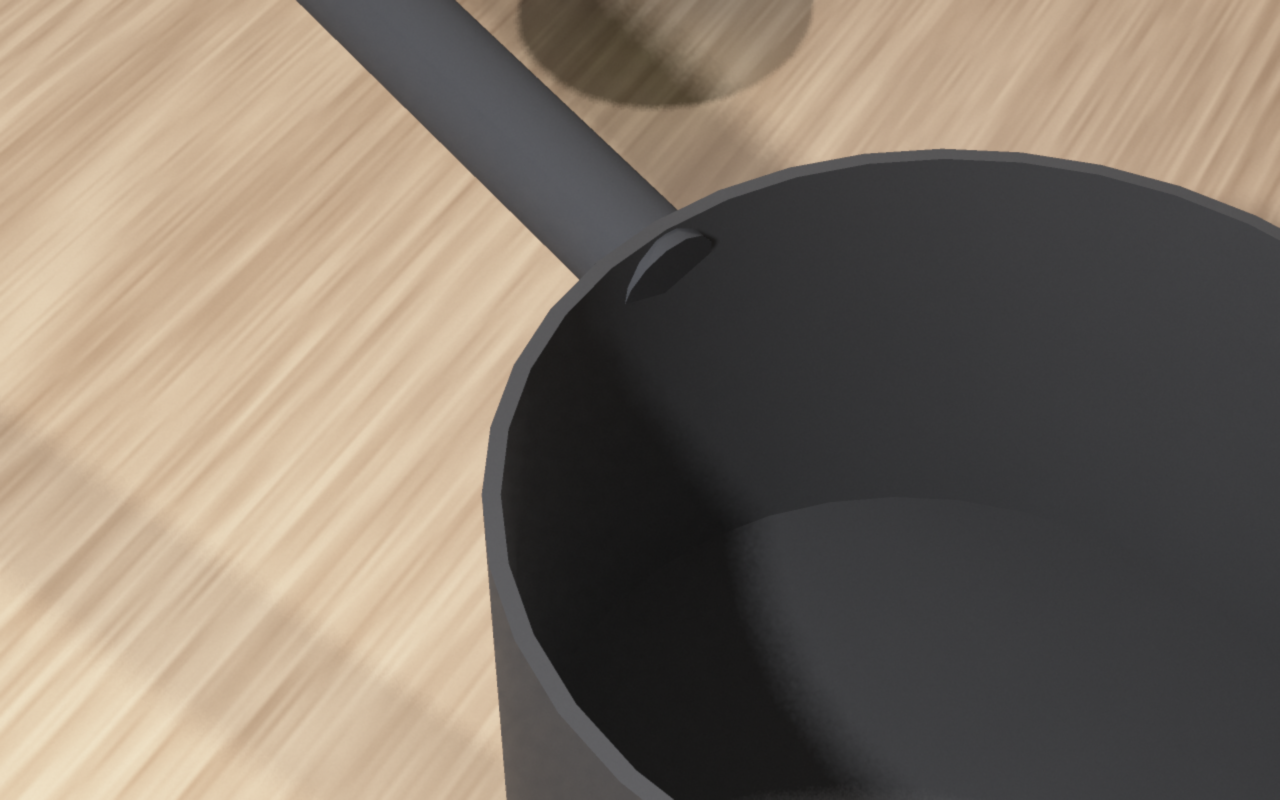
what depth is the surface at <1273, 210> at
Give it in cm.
Approx. 54.4 centimeters
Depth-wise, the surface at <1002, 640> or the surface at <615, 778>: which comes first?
The surface at <615, 778>
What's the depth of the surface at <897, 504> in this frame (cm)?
Approx. 46.7 centimeters
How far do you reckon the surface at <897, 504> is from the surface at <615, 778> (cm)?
Approx. 17.3 centimeters
